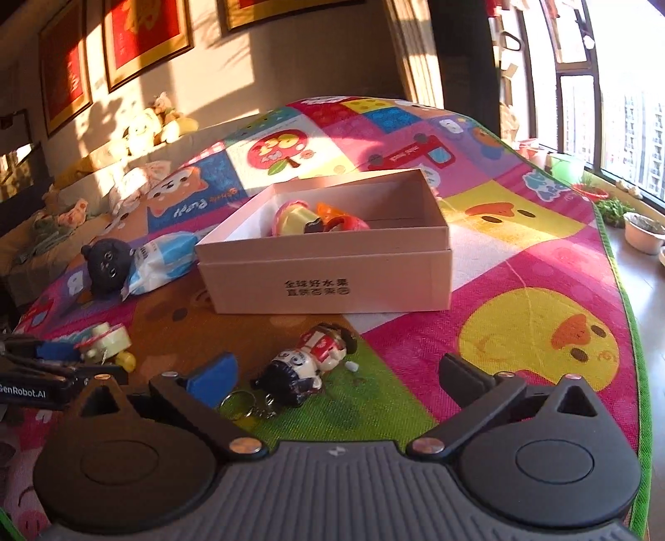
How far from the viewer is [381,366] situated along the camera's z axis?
190mm

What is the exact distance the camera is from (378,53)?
1144 mm

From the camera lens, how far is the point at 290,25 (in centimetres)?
111.6

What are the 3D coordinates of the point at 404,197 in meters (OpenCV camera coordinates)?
(0.085, -0.103, 0.372)

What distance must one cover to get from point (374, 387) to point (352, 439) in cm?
3.7

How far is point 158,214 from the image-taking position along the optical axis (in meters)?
0.492

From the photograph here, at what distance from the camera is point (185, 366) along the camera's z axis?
0.211 metres

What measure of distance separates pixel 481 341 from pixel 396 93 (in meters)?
1.296

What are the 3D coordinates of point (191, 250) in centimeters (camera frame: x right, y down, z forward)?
(-17.6, -3.7, 34.5)

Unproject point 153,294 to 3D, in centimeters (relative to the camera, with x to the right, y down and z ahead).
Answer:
(-21.6, 1.5, 31.9)

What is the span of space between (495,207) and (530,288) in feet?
0.739

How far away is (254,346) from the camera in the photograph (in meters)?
0.223

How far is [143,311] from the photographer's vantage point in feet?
0.947

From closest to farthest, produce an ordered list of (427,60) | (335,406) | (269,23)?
(335,406) → (427,60) → (269,23)

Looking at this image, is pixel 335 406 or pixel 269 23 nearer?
pixel 335 406

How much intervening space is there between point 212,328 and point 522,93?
399.5 centimetres

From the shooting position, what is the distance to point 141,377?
203 mm

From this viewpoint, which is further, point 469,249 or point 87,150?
point 87,150

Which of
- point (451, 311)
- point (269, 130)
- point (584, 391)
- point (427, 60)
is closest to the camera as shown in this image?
point (584, 391)

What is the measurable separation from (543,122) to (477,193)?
3.346 m

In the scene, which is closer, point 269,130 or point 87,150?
point 269,130

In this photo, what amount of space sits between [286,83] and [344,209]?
1272 millimetres

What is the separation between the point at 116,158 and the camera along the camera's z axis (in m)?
1.353
